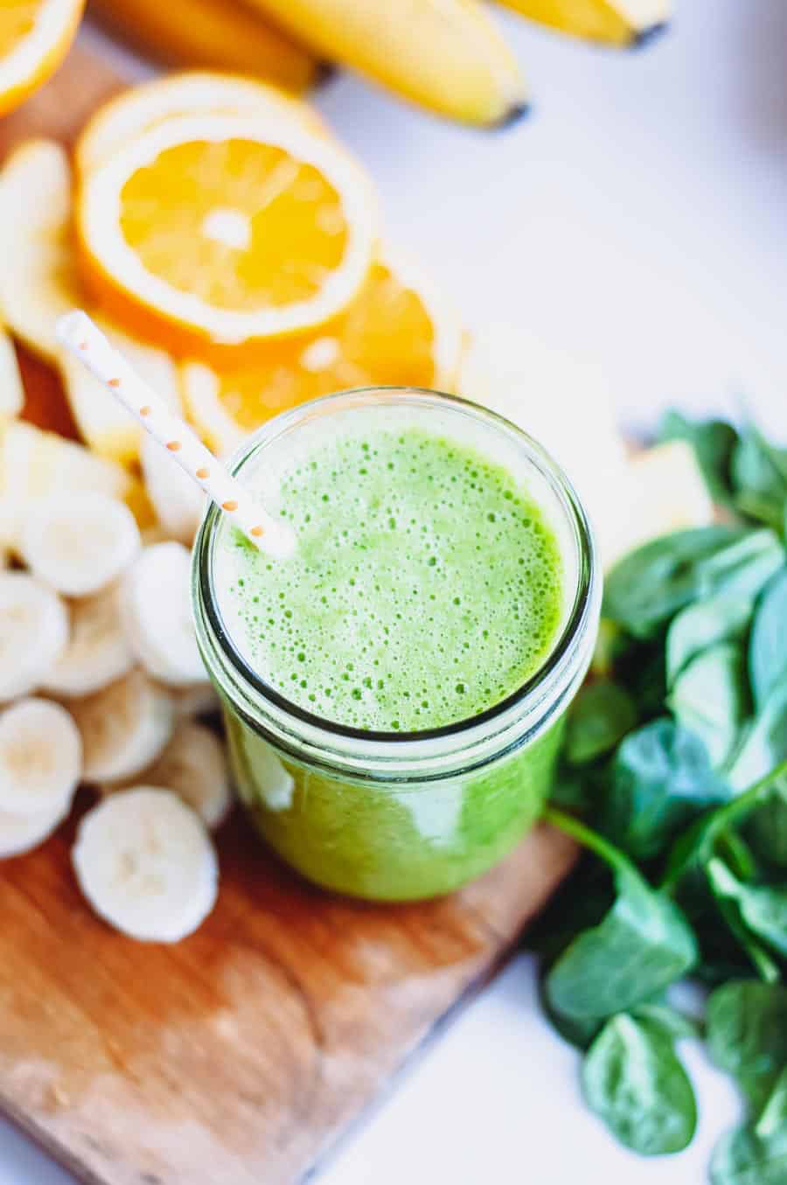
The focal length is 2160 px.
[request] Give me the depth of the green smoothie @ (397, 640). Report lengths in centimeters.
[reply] 45.0cm
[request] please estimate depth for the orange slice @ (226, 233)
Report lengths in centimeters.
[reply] 55.5cm
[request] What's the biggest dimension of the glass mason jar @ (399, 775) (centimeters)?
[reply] 10.8cm
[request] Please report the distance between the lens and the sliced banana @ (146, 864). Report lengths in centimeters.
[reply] 51.7cm
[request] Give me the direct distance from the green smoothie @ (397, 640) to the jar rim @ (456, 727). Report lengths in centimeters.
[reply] 3.4cm
